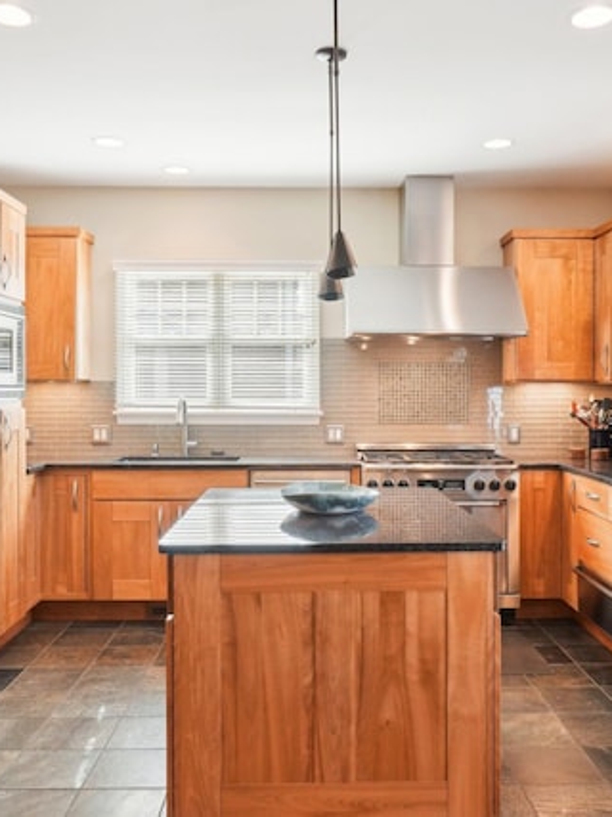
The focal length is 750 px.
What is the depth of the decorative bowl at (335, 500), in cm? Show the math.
Edge pixels: (281, 495), (378, 495)
Actual span ≈ 31.9 cm
Span in the image = 378 - 281 = 97 px
Depth = focal length × actual span / span in the image = 750 × 31.9 / 97 = 246.6 cm
